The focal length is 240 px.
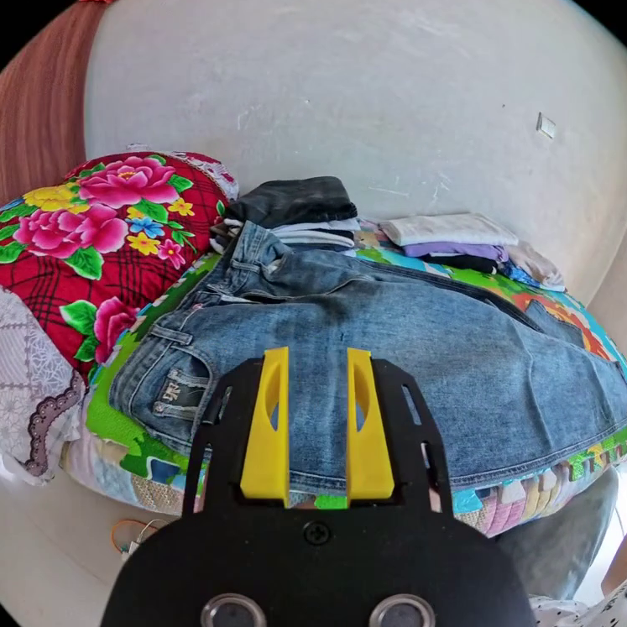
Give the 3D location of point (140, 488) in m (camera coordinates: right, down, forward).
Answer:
(-0.250, 0.233, 0.219)

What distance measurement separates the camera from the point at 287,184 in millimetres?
852

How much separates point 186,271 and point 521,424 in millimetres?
811

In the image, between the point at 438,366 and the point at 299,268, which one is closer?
the point at 438,366

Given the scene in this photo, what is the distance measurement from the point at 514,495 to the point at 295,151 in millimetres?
1259

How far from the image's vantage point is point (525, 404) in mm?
265

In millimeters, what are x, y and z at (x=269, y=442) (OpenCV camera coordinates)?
(-15, 42, 70)

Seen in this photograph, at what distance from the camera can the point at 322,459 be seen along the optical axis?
0.235 meters

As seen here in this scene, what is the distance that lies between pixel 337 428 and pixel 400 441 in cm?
21.4

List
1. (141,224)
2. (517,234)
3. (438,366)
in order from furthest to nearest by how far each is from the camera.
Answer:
(517,234)
(141,224)
(438,366)

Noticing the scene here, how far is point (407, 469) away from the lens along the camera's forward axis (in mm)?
58

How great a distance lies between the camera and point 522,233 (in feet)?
3.167

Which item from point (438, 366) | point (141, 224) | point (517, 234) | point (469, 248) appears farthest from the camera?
point (517, 234)

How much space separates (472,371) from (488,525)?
0.803 feet

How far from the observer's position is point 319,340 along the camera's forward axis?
0.346 meters

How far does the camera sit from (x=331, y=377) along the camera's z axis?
1.002ft

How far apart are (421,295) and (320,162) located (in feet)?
2.812

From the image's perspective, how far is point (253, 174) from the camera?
3.196 feet

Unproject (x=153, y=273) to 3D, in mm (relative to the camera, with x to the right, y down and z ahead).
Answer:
(-345, -96, 449)

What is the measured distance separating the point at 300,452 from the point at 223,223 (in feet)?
2.348

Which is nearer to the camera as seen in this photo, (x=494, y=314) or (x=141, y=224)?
(x=494, y=314)

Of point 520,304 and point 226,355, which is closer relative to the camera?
point 226,355

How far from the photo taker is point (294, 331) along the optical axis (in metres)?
0.357
